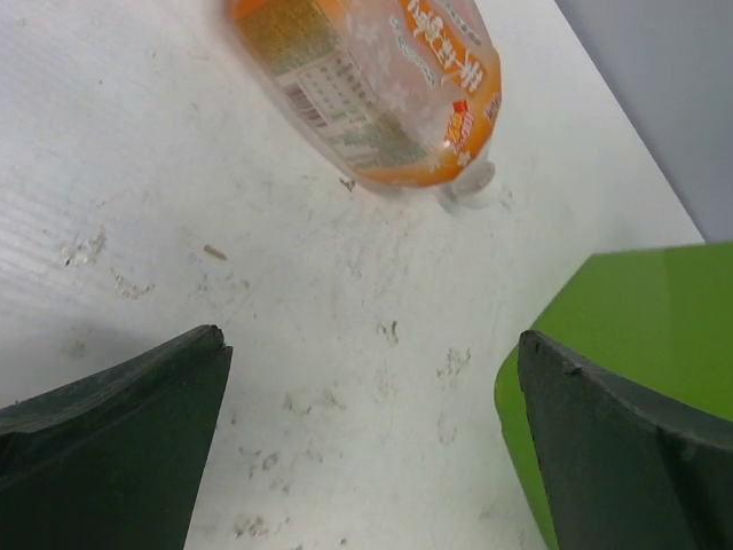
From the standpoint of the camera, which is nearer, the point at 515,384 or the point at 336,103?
the point at 336,103

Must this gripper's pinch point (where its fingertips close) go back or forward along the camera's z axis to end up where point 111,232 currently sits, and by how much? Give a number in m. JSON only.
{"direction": "forward", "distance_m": 0.065}

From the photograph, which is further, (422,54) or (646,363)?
(646,363)

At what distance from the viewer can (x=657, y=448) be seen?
68 mm

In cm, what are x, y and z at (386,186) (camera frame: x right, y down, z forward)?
(1.3, -5.6, 31.5)

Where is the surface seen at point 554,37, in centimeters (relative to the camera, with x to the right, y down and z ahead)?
(17.5, -22.0, 45.1)

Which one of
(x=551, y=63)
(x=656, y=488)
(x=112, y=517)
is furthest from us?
(x=551, y=63)

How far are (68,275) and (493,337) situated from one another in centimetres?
29.1

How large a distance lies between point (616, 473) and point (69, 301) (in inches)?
8.09

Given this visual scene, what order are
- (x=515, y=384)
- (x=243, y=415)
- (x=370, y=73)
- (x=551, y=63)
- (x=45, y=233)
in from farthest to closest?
(x=551, y=63) > (x=515, y=384) > (x=243, y=415) > (x=370, y=73) > (x=45, y=233)

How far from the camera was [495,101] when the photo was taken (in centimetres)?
27.7

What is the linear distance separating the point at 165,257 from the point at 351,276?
0.351 ft

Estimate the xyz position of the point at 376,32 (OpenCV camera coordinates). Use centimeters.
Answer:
(0.5, -11.1, 22.8)

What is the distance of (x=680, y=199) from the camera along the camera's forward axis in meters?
0.656

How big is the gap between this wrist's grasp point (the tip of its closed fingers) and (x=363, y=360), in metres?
0.156

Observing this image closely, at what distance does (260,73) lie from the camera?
0.854ft

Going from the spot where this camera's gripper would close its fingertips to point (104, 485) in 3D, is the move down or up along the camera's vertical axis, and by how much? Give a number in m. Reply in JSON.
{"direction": "down", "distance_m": 0.018}

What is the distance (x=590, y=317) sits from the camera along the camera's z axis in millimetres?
396

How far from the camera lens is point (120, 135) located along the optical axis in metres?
0.217

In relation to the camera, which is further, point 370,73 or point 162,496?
point 370,73

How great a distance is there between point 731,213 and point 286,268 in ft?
2.179

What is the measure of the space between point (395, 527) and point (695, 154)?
0.554 m

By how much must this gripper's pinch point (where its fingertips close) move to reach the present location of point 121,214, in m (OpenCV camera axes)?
(-0.106, -0.045, 0.068)

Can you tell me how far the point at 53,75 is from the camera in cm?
20.2

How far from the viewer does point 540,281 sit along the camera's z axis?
432 mm

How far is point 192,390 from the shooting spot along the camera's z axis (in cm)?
12.5

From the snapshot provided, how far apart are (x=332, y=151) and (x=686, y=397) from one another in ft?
0.830
